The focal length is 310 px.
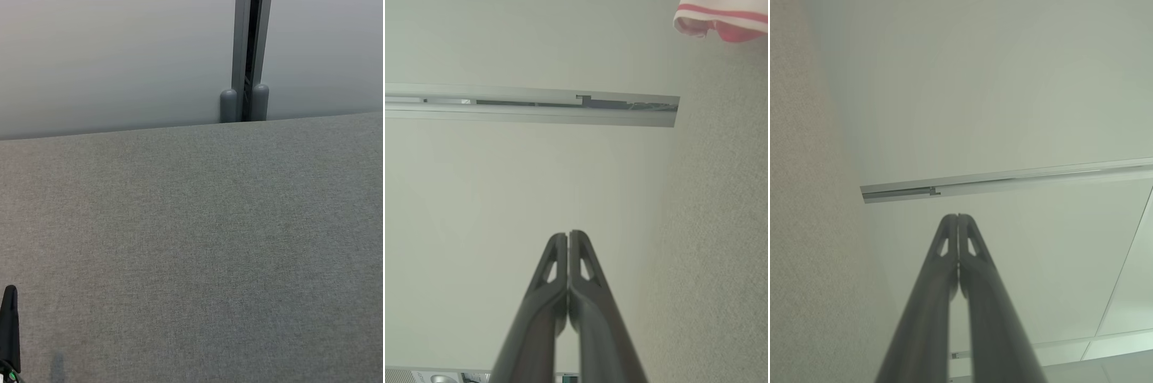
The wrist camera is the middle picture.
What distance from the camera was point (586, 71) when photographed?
0.719m

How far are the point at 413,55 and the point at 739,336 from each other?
0.806 m

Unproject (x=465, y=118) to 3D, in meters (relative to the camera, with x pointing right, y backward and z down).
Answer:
(-0.276, -0.760, -0.178)

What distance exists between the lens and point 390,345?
3.604 feet

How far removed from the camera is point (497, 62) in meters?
0.715

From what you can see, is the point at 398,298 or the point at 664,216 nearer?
the point at 664,216

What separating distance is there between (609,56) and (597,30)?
0.055 metres

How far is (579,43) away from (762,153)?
56.4 centimetres

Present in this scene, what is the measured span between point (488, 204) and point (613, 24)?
53.8 cm

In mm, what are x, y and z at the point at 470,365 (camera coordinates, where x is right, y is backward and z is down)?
(-416, -1134, 673)

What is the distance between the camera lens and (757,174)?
0.774 ft

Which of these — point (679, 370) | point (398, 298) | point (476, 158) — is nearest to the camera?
point (679, 370)

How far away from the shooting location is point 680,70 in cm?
70.7

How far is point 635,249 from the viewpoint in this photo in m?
0.908

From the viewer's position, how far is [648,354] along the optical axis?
471 millimetres

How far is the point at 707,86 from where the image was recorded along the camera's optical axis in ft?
1.104

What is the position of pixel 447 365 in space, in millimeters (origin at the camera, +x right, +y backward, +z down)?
(-510, -1139, 679)

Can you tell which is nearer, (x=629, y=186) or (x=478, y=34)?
(x=478, y=34)

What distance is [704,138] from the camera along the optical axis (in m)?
0.331

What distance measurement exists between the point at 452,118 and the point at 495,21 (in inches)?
9.48

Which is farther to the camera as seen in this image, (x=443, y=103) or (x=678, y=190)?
(x=443, y=103)

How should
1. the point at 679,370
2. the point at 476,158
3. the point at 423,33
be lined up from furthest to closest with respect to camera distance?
the point at 476,158
the point at 423,33
the point at 679,370

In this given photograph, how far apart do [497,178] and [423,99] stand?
257 millimetres
